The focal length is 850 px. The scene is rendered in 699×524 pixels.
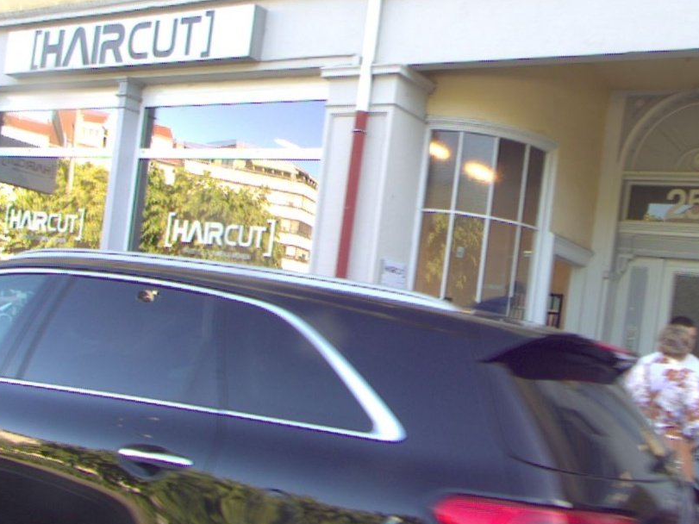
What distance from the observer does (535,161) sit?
8131 millimetres

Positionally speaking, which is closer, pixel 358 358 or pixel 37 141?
pixel 358 358

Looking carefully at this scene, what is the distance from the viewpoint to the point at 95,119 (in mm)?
12147

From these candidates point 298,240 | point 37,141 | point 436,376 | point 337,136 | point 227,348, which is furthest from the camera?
point 298,240

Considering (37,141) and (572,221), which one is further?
(37,141)

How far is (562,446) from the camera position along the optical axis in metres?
2.21

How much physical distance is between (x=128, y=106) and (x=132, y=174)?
0.71 metres

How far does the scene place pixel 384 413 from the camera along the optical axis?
7.53 ft

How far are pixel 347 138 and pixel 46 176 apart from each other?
21.2 ft

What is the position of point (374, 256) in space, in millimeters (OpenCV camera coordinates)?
(238, -41, 7648)

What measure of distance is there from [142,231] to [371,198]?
348 cm

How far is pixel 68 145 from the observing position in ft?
43.2

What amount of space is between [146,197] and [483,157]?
13.4ft

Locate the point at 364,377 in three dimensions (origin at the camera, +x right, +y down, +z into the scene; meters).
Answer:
(0.04, 0.31, 2.33)

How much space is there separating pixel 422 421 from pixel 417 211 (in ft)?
19.6

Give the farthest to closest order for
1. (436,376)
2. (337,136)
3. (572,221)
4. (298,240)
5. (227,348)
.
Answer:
(298,240)
(572,221)
(337,136)
(227,348)
(436,376)

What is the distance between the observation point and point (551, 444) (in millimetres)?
2202

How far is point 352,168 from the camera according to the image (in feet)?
25.3

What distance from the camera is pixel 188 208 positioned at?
15.1 m

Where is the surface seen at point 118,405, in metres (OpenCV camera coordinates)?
(-0.72, 0.44, 2.71)

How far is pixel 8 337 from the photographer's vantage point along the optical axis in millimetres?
3215

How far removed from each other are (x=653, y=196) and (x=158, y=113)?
20.4 ft

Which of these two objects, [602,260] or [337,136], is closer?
[337,136]
